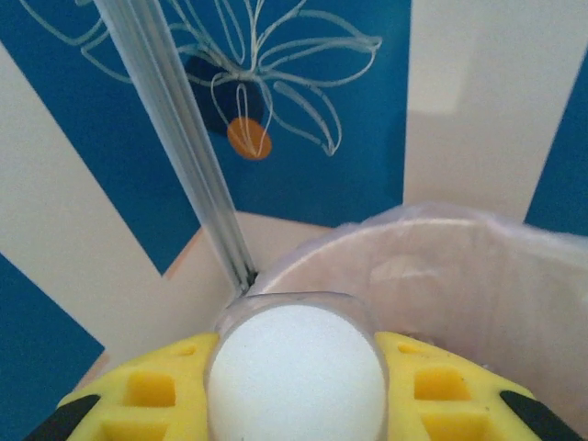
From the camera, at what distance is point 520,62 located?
0.910 ft

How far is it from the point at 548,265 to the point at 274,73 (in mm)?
292

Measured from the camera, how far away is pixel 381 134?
0.368 m

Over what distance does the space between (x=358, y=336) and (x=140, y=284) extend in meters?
0.430

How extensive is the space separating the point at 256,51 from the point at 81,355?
36.8cm

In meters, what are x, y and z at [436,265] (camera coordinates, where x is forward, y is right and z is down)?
(0.269, 0.106, 0.034)

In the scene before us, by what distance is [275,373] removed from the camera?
0.069m

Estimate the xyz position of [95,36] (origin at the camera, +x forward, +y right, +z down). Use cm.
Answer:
(34.3, -19.1, -17.6)

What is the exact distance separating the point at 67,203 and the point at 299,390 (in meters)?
0.361

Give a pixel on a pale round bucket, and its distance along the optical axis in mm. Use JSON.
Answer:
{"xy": [478, 266], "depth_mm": 254}

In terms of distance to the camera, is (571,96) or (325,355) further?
(571,96)

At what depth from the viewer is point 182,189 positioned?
493mm

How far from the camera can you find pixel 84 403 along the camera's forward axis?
6.1cm

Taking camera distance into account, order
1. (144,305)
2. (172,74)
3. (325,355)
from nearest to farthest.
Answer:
(325,355) → (172,74) → (144,305)

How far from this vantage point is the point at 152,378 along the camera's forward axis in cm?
7.0

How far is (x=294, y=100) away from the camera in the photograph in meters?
0.381

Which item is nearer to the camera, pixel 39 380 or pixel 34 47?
pixel 34 47

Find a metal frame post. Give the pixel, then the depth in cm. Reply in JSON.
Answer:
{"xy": [184, 156], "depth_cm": 46.2}

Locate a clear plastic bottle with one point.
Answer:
(294, 363)

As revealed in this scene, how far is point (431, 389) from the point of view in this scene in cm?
6.4
